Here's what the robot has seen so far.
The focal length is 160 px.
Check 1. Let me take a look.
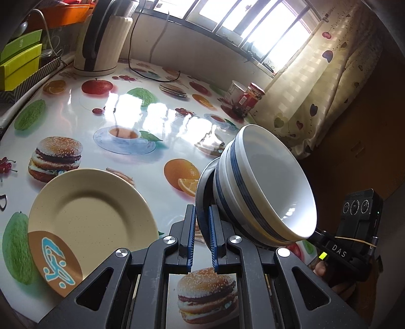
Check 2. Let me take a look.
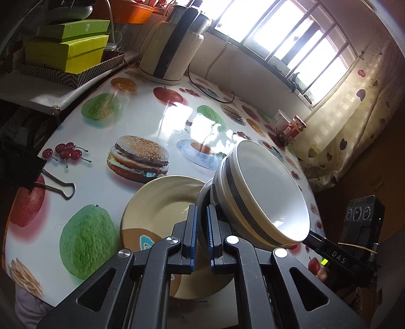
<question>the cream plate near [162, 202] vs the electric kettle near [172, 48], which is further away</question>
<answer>electric kettle</answer>
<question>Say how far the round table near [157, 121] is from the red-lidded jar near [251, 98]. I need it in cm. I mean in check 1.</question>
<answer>35.8</answer>
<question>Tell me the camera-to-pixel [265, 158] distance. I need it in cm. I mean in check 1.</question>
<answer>15.6</answer>
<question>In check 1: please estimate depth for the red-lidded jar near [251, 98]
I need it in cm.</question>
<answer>48.7</answer>
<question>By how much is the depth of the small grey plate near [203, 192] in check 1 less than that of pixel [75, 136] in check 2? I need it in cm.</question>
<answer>4.9</answer>
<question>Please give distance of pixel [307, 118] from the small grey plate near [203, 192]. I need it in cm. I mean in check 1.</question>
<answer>80.1</answer>
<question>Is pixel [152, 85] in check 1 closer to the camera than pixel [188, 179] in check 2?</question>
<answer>no</answer>
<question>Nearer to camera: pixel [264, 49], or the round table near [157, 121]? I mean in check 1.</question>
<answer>round table near [157, 121]</answer>
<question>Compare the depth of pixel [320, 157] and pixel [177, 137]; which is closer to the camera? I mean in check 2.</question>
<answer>pixel [177, 137]</answer>
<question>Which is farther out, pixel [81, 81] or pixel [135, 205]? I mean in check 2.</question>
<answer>pixel [81, 81]</answer>
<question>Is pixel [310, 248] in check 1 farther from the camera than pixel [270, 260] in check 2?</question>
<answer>yes</answer>
